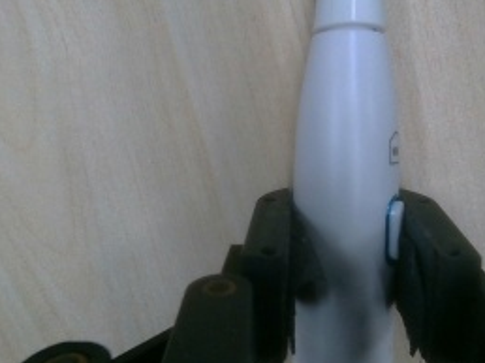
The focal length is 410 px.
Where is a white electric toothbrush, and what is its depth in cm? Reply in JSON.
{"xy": [346, 136], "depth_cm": 8.2}
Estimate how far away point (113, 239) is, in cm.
11.6
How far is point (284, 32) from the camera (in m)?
0.103
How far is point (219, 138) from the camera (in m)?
0.109
